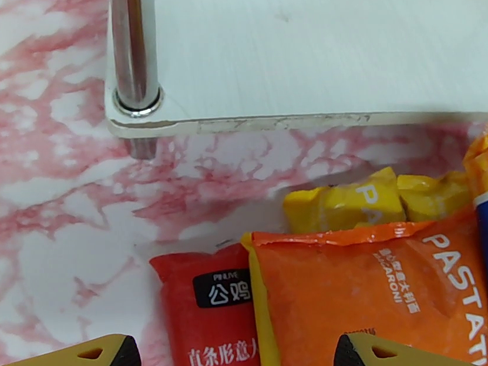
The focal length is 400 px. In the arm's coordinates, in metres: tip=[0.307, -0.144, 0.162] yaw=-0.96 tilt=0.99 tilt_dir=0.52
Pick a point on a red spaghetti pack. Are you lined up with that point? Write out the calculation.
Red spaghetti pack: pixel (218, 325)
Going straight down, the gripper lands at: (184, 350)
Offset right in the image ≈ 0.019 m
Offset up in the image ≈ 0.015 m
Image right, in the arm's axes = (cos(yaw), sin(yaw)) = (cos(-0.96), sin(-0.96)) = (0.574, -0.819)
Image up, in the arm's axes = (-sin(yaw), cos(yaw)) = (0.819, 0.574)
Move = offset right · image right + offset up · image up = 0.019 · (0.574, -0.819) + 0.015 · (0.819, 0.574) = (0.023, -0.007) m
Goal = tip + move = (0.307, -0.144) + (0.023, -0.007) = (0.330, -0.151) m
Distance to move = √(0.023² + (-0.007)²) = 0.024 m
Lined up (within 0.02 m)? 0.024 ≥ 0.02, so no
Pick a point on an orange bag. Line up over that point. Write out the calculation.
Orange bag: pixel (357, 285)
Going straight down, the gripper lands at: (184, 350)
Offset right in the image ≈ 0.082 m
Offset up in the image ≈ 0.028 m
Image right, in the arm's axes = (cos(yaw), sin(yaw)) = (cos(-0.96), sin(-0.96)) = (0.574, -0.819)
Image up, in the arm's axes = (-sin(yaw), cos(yaw)) = (0.819, 0.574)
Move = offset right · image right + offset up · image up = 0.082 · (0.574, -0.819) + 0.028 · (0.819, 0.574) = (0.070, -0.051) m
Goal = tip + move = (0.307, -0.144) + (0.070, -0.051) = (0.377, -0.195) m
Distance to move = √(0.070² + (-0.051)²) = 0.087 m
Lined up already (within 0.02 m)? 0.087 ≥ 0.02, so no
